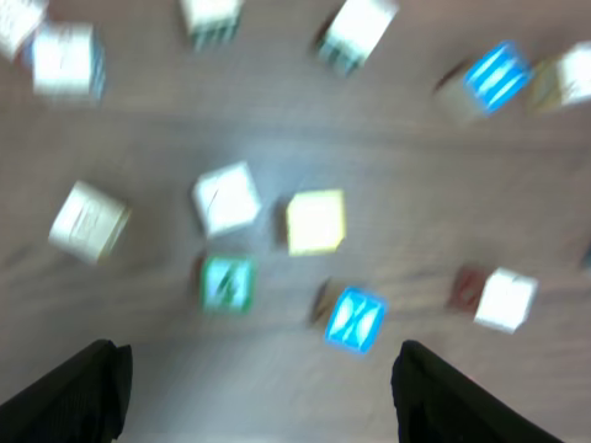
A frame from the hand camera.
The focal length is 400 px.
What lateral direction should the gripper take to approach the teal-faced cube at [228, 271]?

Left.

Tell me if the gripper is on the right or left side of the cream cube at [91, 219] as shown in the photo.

Right.

